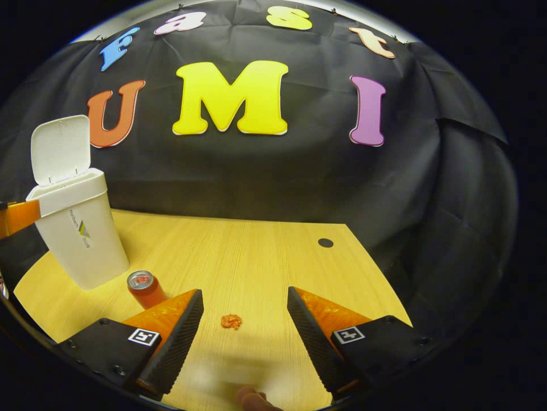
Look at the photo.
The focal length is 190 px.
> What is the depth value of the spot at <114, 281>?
About 11.2 in.
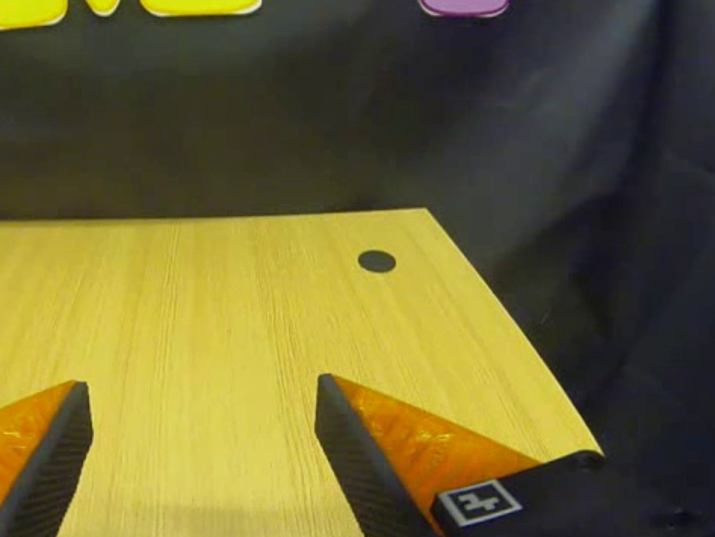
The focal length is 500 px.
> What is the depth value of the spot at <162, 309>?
About 21.0 in.
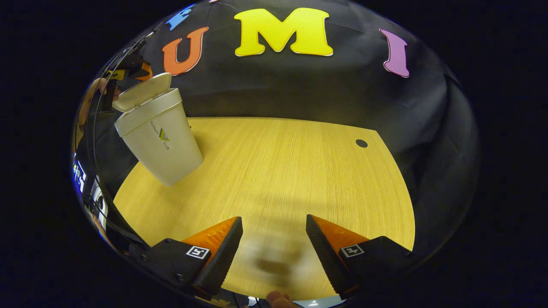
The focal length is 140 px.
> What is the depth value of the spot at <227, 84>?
About 18.3 in.
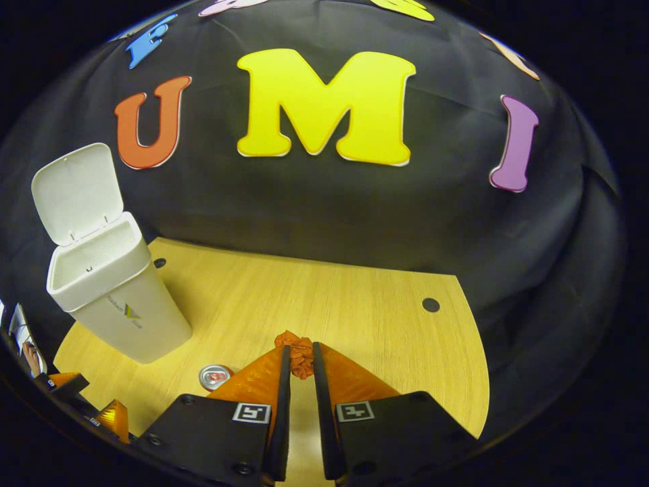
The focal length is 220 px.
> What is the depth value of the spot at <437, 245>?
About 20.8 in.
